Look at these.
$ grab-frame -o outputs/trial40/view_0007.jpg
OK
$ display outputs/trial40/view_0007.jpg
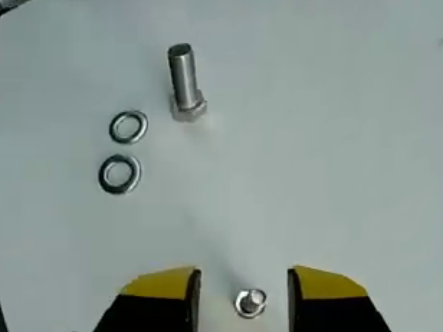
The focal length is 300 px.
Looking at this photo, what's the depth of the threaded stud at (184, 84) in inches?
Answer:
9 inches.
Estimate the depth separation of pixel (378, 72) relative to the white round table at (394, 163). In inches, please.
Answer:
2 inches.
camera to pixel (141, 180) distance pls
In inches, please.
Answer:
9 inches.
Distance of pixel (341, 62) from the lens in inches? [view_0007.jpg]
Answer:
12 inches.
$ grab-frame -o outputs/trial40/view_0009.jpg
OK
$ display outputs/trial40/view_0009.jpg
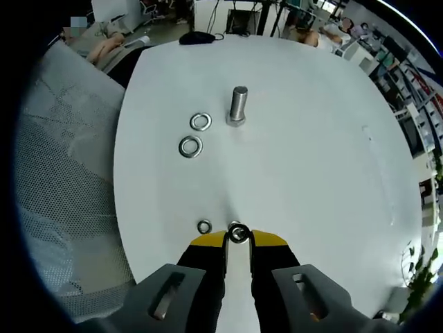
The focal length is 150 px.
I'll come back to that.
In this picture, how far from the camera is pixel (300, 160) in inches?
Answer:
9 inches.
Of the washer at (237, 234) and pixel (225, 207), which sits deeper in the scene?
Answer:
Pixel (225, 207).
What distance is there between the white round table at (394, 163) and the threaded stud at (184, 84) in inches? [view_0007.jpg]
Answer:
8 inches.
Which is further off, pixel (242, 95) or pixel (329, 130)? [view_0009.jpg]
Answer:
Pixel (329, 130).
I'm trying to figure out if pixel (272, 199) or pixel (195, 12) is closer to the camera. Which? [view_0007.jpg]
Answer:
Pixel (272, 199).
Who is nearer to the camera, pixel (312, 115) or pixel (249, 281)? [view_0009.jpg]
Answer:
Pixel (249, 281).
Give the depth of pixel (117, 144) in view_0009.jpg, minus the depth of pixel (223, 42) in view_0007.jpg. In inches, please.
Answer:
-5 inches.
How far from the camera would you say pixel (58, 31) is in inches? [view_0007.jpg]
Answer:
14 inches.
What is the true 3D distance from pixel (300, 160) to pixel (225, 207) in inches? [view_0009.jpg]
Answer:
6 inches.
